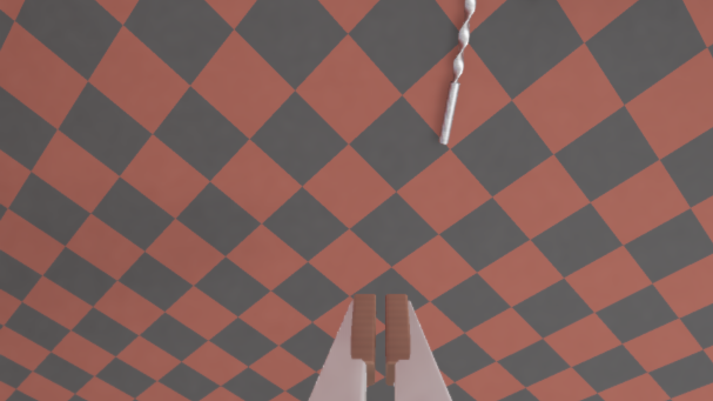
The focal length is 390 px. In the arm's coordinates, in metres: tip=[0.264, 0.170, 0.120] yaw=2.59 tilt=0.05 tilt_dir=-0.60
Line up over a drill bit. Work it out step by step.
Drill bit: pixel (457, 69)
Going straight down, the gripper lands at: (388, 202)
Gap right in the image ~ 0.027 m
Gap up in the image ~ 0.063 m
Image right, in the arm's axes = (cos(yaw), sin(yaw)) = (cos(2.59), sin(2.59)) = (-0.852, 0.524)
Image up, in the arm's axes = (-sin(yaw), cos(yaw)) = (-0.524, -0.852)
Move = gap right * image right + gap up * image up = 0.027 * (-0.852, 0.524) + 0.063 * (-0.524, -0.852) = (-0.056, -0.040) m
Target = tip + move = (0.264, 0.170) + (-0.056, -0.040) = (0.208, 0.130) m
Distance to move = sqrt((-0.056)**2 + (-0.040)**2) = 0.069 m
Already lined up (within 0.02 m)? 0.069 >= 0.02, so no
